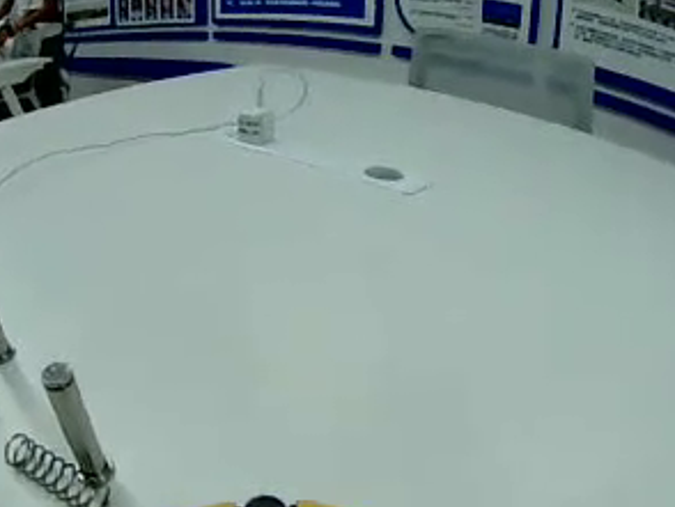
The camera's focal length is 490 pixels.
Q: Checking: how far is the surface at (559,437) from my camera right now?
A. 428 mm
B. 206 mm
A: B. 206 mm
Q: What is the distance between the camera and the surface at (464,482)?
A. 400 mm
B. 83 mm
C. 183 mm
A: C. 183 mm
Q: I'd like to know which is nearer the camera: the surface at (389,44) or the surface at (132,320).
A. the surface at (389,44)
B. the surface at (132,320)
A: B. the surface at (132,320)
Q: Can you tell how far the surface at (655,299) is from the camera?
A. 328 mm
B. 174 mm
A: A. 328 mm
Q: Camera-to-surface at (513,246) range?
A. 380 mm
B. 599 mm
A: A. 380 mm
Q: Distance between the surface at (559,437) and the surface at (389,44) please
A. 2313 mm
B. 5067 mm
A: A. 2313 mm
